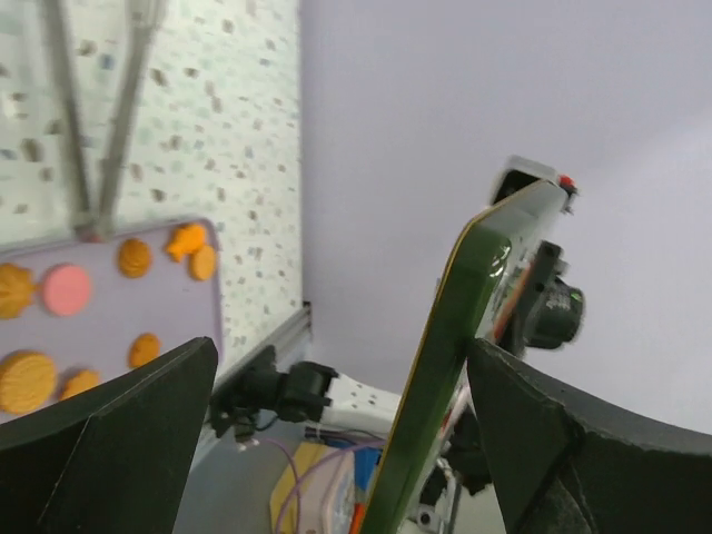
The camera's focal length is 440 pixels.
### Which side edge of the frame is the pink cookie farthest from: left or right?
Right

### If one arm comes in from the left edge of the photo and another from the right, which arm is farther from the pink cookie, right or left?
Right

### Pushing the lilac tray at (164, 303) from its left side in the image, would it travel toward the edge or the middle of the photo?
The middle

